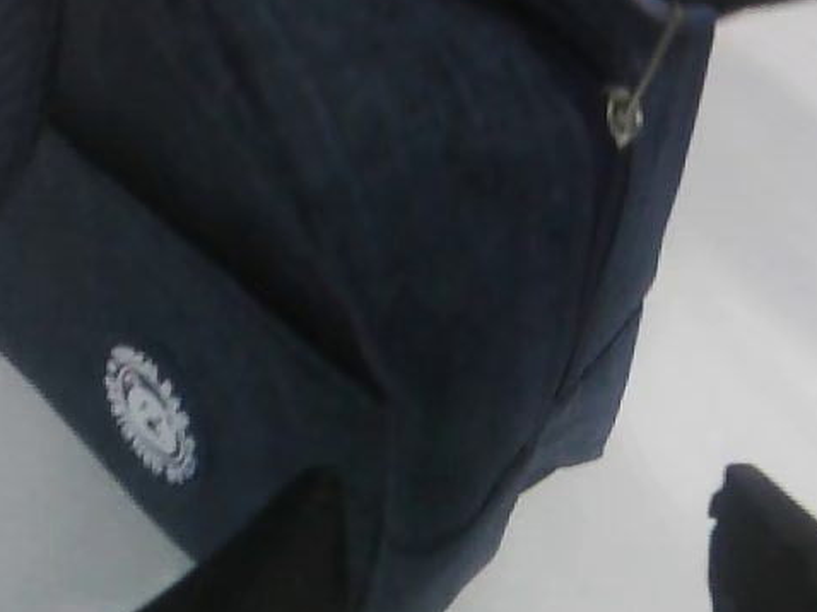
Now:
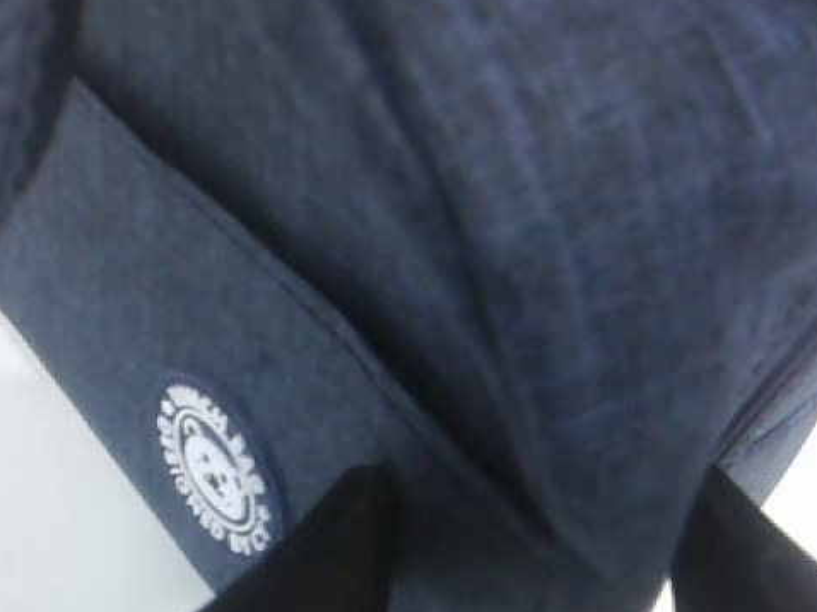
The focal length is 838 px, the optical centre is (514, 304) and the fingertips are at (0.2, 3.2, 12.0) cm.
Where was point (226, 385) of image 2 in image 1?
[155, 339]
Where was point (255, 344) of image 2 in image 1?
[172, 304]
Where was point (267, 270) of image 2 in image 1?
[173, 244]
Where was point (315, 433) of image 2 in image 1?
[220, 367]
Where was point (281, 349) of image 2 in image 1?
[190, 305]
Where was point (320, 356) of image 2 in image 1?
[217, 305]
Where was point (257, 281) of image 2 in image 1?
[167, 254]
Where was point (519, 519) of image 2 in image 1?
[368, 398]
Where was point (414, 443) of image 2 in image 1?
[288, 357]
